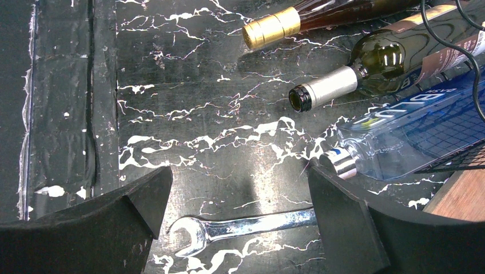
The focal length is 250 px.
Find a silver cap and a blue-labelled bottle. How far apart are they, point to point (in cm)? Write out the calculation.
Silver cap: at (337, 160), depth ≈ 24.3 cm
Blue-labelled bottle: at (406, 135), depth ≈ 24.1 cm
Offset across the image ≈ 7.2 cm
Depth offset = 24.3 − 24.1 = 0.2 cm
Straight-line distance = √(offset across the image² + depth offset²) = √(7.2² + 0.2²) = 7.2 cm
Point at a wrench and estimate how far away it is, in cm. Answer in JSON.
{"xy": [207, 231], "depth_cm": 28.1}
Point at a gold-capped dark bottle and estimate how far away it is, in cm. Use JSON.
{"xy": [314, 14], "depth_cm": 28.6}
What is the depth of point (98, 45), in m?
0.32
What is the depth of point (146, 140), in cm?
29.7
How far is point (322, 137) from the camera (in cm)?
31.3
